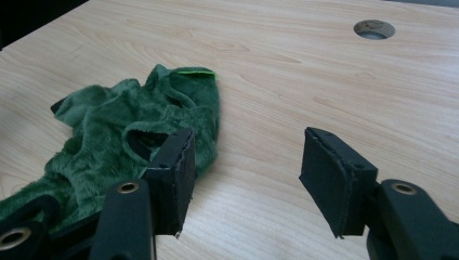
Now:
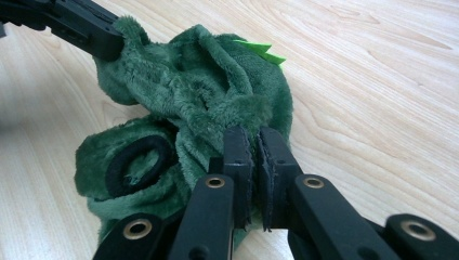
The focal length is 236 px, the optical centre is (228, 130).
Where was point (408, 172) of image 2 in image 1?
[273, 170]
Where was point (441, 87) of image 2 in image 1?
[294, 94]
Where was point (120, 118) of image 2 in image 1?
[19, 185]
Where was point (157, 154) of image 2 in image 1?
[44, 213]
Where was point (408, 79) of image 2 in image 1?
[271, 93]
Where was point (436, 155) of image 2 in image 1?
[292, 150]
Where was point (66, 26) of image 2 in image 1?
moved
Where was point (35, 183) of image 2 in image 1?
out of view
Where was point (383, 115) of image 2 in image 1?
[253, 127]
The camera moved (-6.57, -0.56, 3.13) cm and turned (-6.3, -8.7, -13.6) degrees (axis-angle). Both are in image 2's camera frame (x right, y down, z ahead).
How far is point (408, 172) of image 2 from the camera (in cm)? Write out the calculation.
In image 1: (273, 170)
Lens distortion: small
Corrected for the turn = (273, 170) rotated by (6.3, 8.7, 13.6) degrees = (302, 159)
Disparity in x = 302 − 408 = -106 px
Pixels from centre = 302 − 228 = 74 px
Depth = (focal length × move right − pixels from centre × move ahead) ÷ disparity = (236 × (-6.57) − 74 × 3.13) ÷ (-106) = (-1550.52 − 231.62) ÷ (-106) = -1782.14 ÷ (-106) = 16.8 cm
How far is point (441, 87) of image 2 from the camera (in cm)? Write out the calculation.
In image 1: (294, 94)
Lens distortion: small
Corrected for the turn = (294, 94) rotated by (6.3, 8.7, 13.6) degrees = (347, 87)
Disparity in x = 347 − 441 = -94 px
Pixels from centre = 347 − 228 = 119 px
Depth = (focal length × move right − pixels from centre × move ahead) ÷ disparity = (236 × (-6.57) − 119 × 3.13) ÷ (-94) = (-1550.52 − 372.47) ÷ (-94) = -1922.99 ÷ (-94) = 20.5 cm
